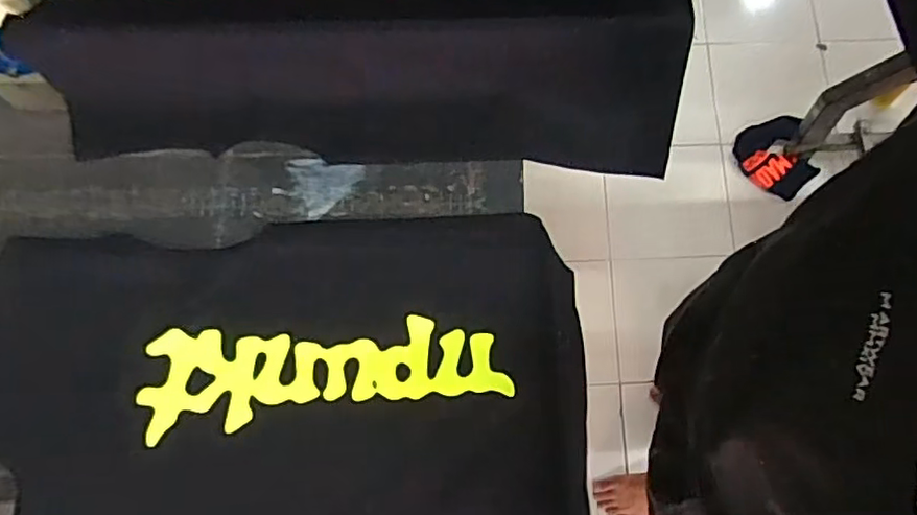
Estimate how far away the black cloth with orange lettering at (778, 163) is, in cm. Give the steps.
Edge pixels: (762, 122), (790, 200)
True size ≈ 20.8 cm
Size in the image = √((790 − 762)² + (200 − 122)²) = 83 px
Focal length ≈ 650 px
Depth = focal length × true size ÷ size in the image = 650 × 20.8 ÷ 83 = 162.9 cm
